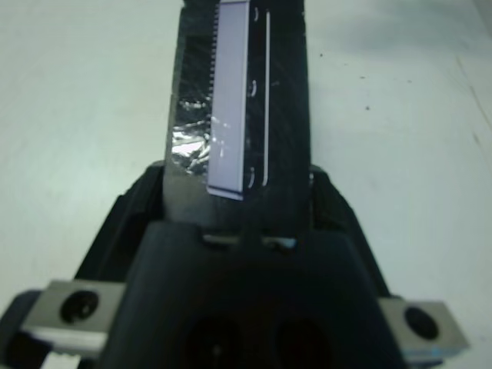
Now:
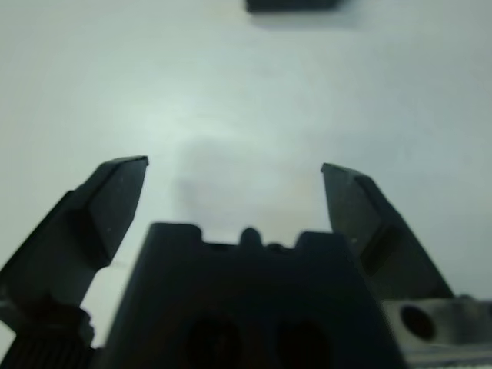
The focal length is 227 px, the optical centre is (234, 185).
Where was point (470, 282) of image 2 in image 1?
out of view
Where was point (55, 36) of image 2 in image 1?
out of view
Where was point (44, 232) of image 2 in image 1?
on the gripper
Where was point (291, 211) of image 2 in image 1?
out of view
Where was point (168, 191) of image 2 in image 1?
out of view
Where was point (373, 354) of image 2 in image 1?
on the gripper
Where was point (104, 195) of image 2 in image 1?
on the gripper
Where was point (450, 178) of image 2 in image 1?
out of view
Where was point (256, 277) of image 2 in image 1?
on the gripper
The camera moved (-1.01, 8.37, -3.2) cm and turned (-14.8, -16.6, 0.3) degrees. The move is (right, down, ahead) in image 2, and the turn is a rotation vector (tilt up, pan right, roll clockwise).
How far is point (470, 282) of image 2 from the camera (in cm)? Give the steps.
In image 1: out of view, so can't triangulate
Estimated depth ≈ 12.3 cm
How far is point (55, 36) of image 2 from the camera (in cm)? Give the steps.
In image 1: out of view, so can't triangulate
Estimated depth ≈ 17.5 cm
